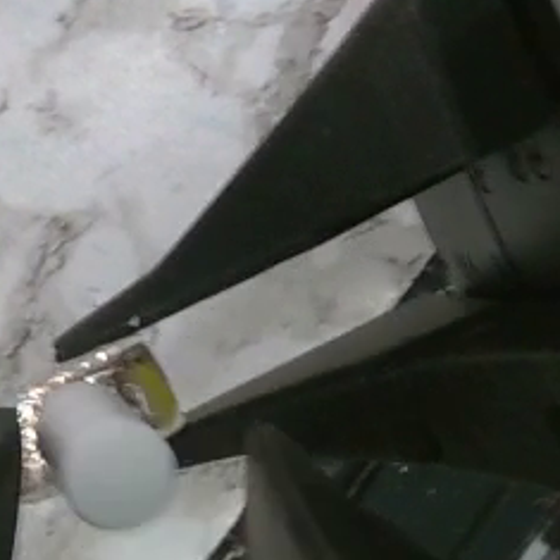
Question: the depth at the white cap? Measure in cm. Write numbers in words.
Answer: Fifteen centimetres.

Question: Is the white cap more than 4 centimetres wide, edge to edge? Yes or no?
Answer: No.

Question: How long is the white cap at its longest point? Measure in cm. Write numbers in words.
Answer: Three centimetres.

